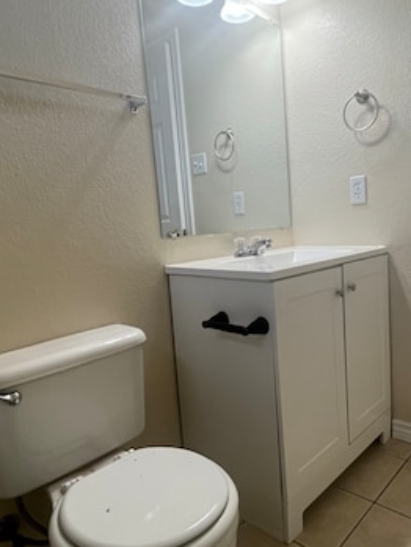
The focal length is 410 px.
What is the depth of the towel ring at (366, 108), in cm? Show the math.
Endpoints: (362, 88), (362, 133)
Physical size ≈ 17.0 cm
Size in the image = 133 − 88 = 45 px
Distance from the camera = focal length × physical size / size in the image = 410 × 17.0 / 45 = 154.9 cm
